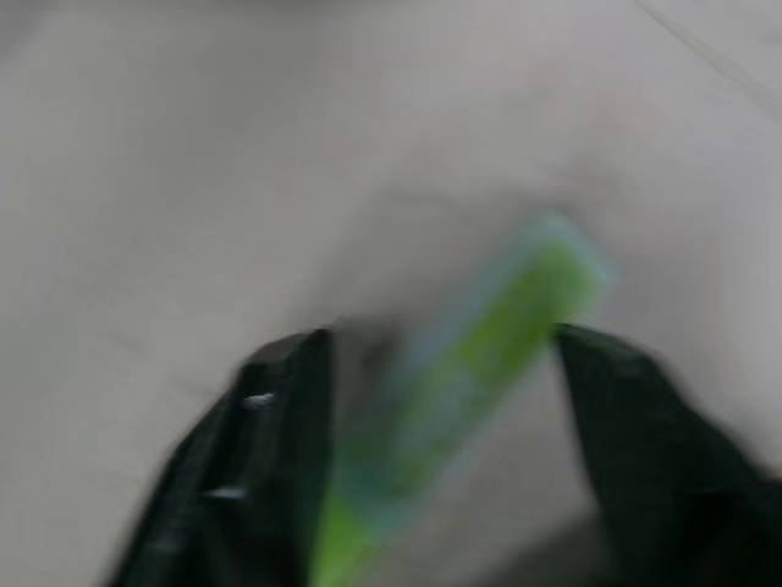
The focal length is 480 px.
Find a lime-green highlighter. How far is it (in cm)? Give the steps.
Pixel: (457, 367)
Edge pixels: (392, 361), (473, 430)
Apparent span = √((473 − 392)² + (430 − 361)²) = 106 px
Actual span ≈ 2.4 cm
Depth = focal length × actual span / apparent span = 480 × 2.4 / 106 = 10.9 cm
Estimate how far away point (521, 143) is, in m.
0.12
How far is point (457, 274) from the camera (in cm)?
11.6
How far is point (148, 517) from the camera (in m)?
0.06
